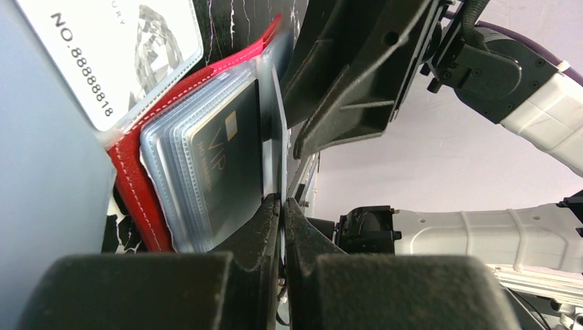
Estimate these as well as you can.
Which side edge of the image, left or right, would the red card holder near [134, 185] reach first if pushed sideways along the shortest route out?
left
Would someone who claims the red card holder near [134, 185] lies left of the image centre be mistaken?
no
